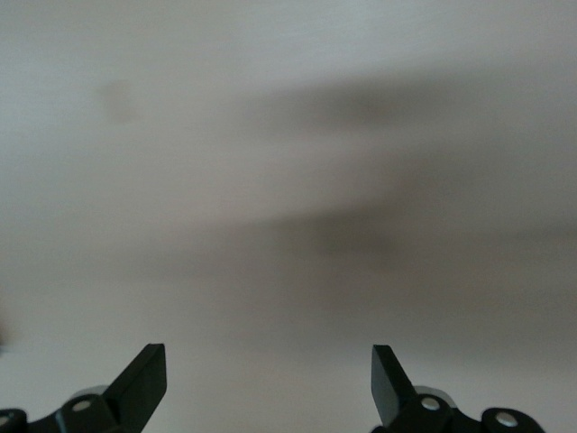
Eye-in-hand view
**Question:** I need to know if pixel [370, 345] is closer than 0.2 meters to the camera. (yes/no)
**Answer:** No

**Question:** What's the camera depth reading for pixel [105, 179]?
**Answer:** Looking through the camera, pixel [105, 179] is about 0.294 meters away.

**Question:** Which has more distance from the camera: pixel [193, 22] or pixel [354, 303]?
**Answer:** For pixel [354, 303] versus pixel [193, 22], the deeper object is pixel [354, 303].

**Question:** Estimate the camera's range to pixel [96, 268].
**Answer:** The range from the camera to pixel [96, 268] is 0.339 meters.

